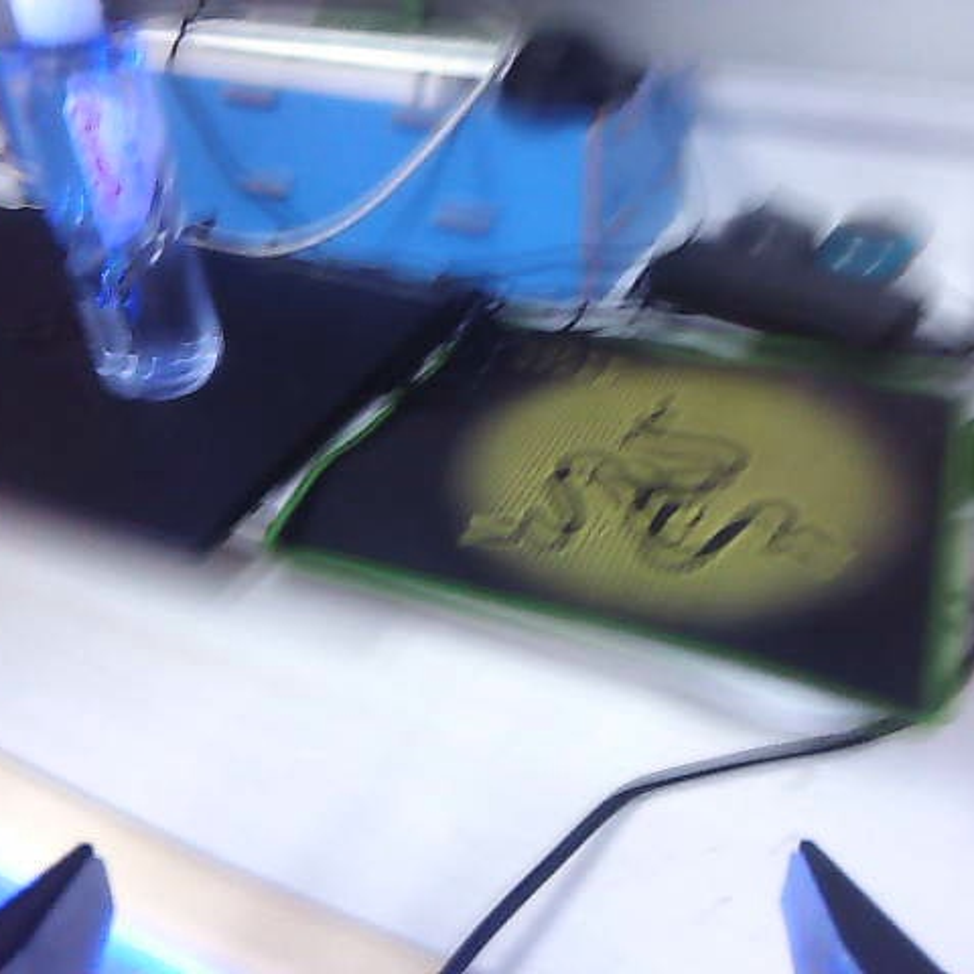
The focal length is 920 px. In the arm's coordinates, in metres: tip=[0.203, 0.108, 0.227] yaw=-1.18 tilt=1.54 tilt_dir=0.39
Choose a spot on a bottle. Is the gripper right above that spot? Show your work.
Bottle: at (78, 100)
Spot straight below the gripper: below the picture
Offset right in the picture ≈ -0.181 m
Offset up in the picture ≈ 0.333 m
Picture right, in the arm's axes = (cos(yaw), sin(yaw)) = (cos(-1.18), sin(-1.18)) = (0.381, -0.925)
Picture up, in the arm's axes = (-sin(yaw), cos(yaw)) = (0.925, 0.381)
Move = offset right × picture right + offset up × picture up = -0.181 × (0.381, -0.925) + 0.333 × (0.925, 0.381) = (0.239, 0.294) m
New position = tip + move = (0.203, 0.108) + (0.239, 0.294) = (0.442, 0.402) m
Distance to move = √(0.239² + 0.294²) = 0.379 m
Lined up (within 0.02 m)? 0.379 ≥ 0.02, so no
